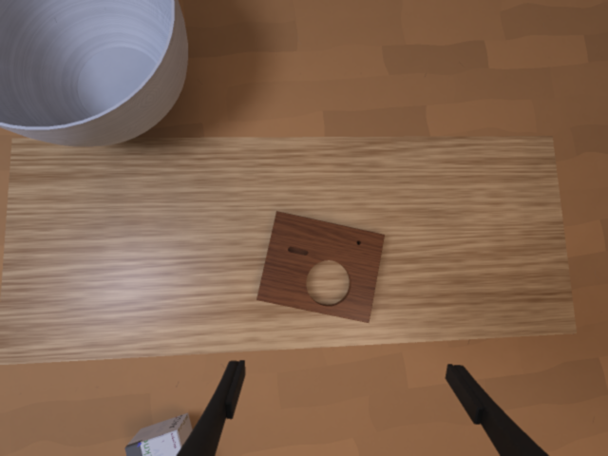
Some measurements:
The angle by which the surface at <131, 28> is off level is 38°.
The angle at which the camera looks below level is 83°.
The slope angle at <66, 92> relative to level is 37°.
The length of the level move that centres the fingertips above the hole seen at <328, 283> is 2.6 cm.
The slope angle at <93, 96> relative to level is 0°.
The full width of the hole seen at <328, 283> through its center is 4.3 cm.
